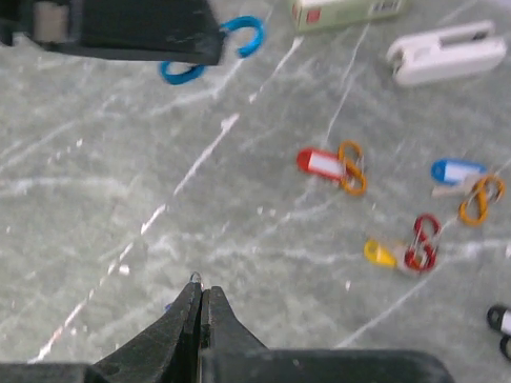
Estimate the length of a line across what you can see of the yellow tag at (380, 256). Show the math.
Actual span ≈ 2.8 cm
Endpoints: (365, 245), (393, 267)
Span in pixels = √((393 − 365)² + (267 − 245)²) = 36 px
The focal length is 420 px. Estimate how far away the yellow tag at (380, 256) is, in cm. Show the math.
Depth = focal length × actual span / span in pixels = 420 × 2.8 / 36 = 32.7 cm
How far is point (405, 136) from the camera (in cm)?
37.7
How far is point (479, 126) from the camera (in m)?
0.38
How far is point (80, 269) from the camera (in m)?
0.33
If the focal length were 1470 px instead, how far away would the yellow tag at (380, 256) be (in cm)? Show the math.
Depth = focal length × actual span / span in pixels = 1470 × 2.8 / 36 = 114.3 cm
